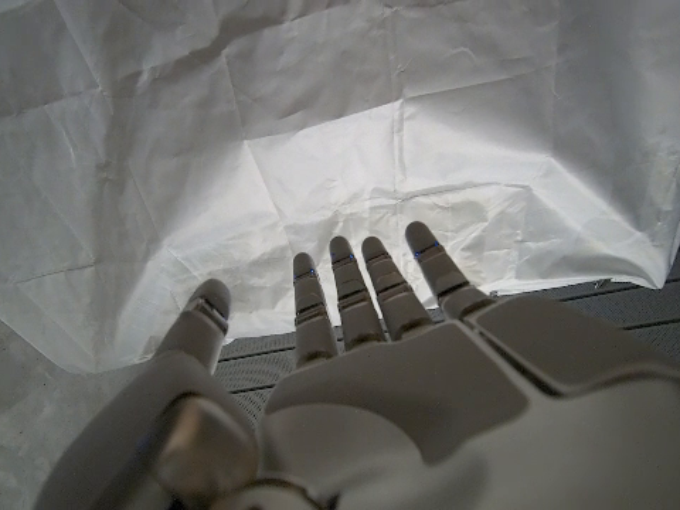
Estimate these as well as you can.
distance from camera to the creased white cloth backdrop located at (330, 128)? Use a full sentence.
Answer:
The creased white cloth backdrop located at (330, 128) has a depth from the camera of 49.5 cm.
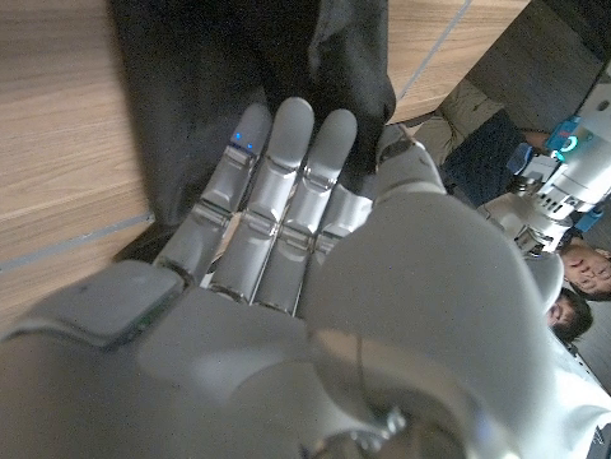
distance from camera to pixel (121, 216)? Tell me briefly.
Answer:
Pixel (121, 216) has a depth from the camera of 32.8 cm.
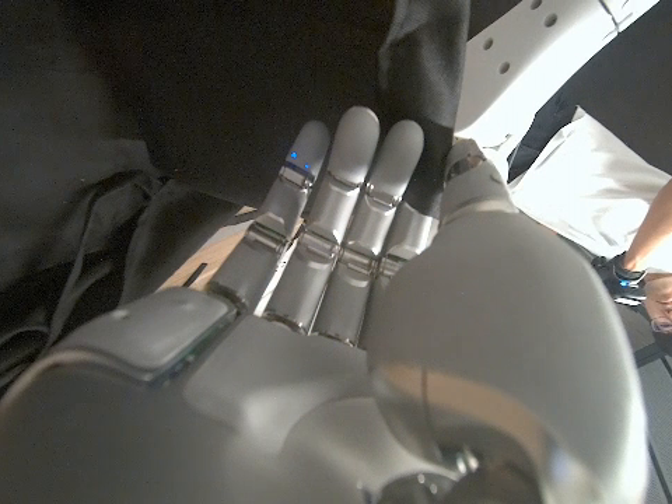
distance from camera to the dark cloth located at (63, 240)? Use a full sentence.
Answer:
The dark cloth located at (63, 240) has a depth from the camera of 28.5 cm.
